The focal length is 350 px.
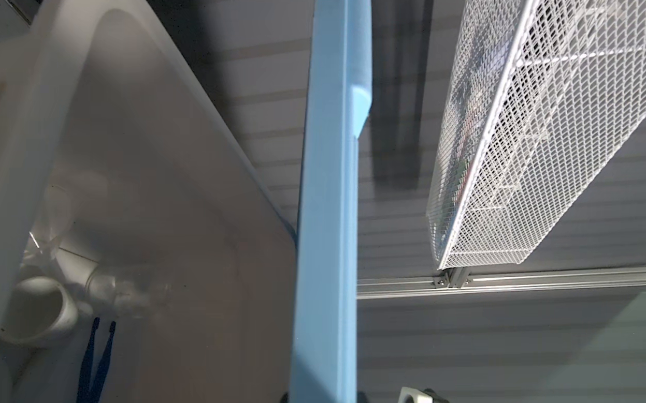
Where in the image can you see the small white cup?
(40, 311)

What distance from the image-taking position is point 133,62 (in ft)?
0.494

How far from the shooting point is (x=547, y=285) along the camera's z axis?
0.802 meters

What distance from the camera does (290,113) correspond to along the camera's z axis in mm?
427

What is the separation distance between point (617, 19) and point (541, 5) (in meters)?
0.046

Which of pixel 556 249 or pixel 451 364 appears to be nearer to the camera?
pixel 556 249

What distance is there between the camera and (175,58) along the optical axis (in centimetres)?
15.8

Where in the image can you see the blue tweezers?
[88,386]

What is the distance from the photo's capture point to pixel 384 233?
675 millimetres

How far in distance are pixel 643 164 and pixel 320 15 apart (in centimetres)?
60.2

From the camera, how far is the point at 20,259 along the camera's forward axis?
85mm

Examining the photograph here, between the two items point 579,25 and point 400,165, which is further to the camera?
point 400,165

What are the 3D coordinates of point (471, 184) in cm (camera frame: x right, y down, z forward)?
(13.1, -1.4, 31.0)

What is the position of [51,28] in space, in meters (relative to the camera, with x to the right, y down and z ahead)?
(-0.080, -0.048, 0.105)

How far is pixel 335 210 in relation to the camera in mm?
75

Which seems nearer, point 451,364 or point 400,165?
point 400,165

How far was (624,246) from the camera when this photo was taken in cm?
69.9

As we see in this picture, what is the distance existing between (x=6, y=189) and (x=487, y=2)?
0.870 feet

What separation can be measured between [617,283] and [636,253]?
9.1 cm
